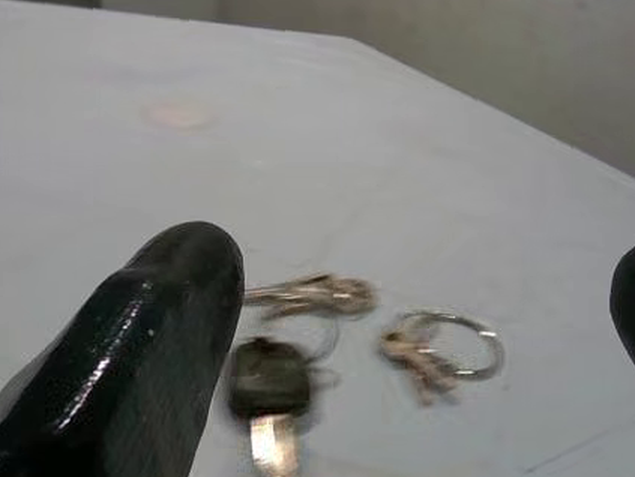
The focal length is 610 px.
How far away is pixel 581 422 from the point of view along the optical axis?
0.862 feet

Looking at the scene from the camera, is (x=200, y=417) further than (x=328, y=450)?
No

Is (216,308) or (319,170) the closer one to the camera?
(216,308)

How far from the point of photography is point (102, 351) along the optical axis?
6.7 centimetres

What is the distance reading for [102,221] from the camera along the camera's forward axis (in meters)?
0.340

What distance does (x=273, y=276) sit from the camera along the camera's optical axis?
320 millimetres

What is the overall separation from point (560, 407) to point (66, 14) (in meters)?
0.825

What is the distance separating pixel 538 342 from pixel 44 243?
25.1 centimetres

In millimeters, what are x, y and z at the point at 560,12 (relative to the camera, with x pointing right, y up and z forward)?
(344, 320, 820)

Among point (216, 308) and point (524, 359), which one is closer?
point (216, 308)

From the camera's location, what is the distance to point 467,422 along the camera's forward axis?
25.3cm

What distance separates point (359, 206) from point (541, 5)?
60.3 centimetres

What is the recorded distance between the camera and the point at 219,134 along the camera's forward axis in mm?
484

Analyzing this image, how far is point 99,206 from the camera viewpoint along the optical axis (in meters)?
0.355

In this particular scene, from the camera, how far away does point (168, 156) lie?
43.3cm

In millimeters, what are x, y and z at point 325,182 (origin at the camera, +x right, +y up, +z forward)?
(6, 40, 442)

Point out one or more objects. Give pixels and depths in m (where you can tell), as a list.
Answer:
- silver ring (451, 344)
- black-headed key (266, 389): 0.240 m

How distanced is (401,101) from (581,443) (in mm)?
557
